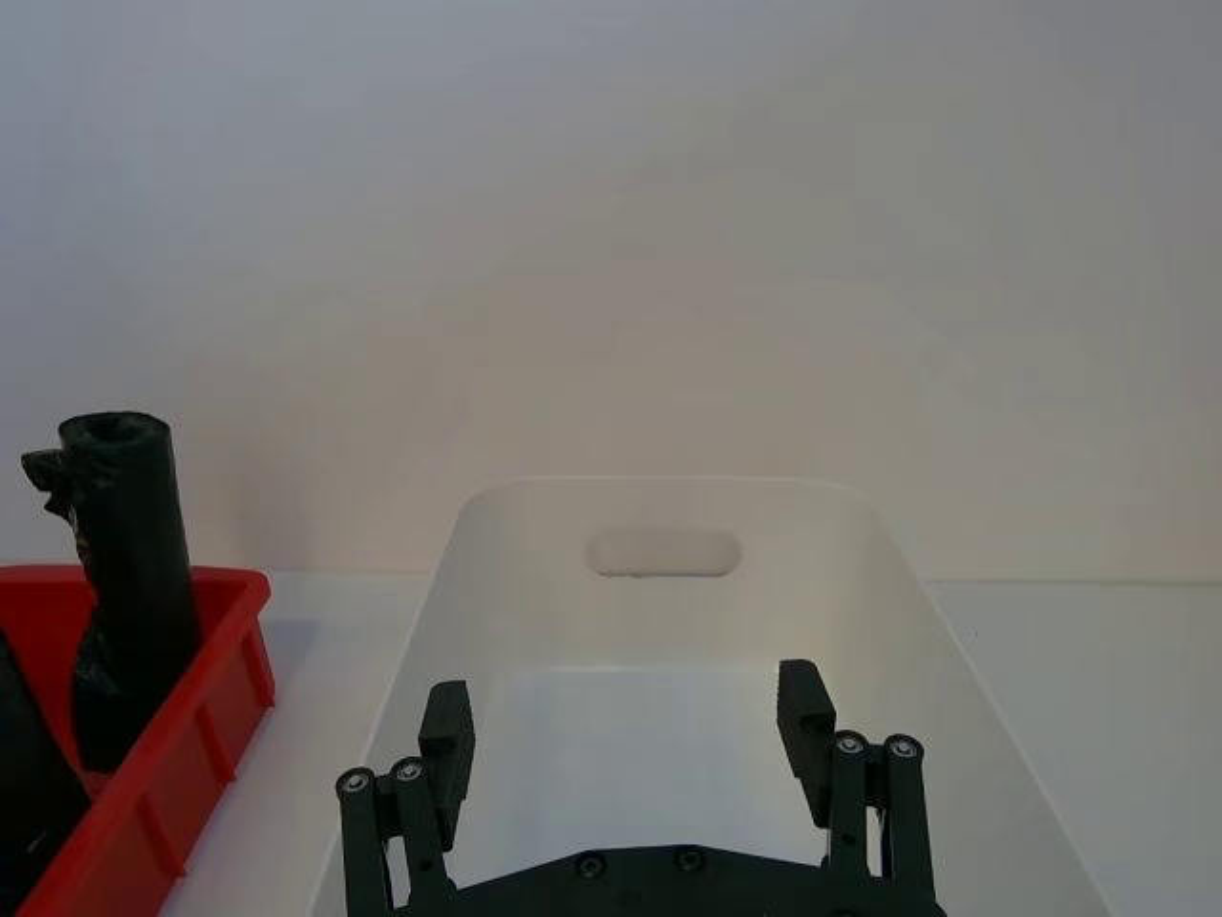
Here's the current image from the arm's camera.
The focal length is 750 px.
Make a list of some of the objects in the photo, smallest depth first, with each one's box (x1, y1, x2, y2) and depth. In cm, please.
- red plastic bin: [0, 565, 275, 917], 28.4 cm
- black plastic bag roll: [23, 413, 200, 772], 29.7 cm
- white plastic bin: [367, 480, 1107, 917], 41.0 cm

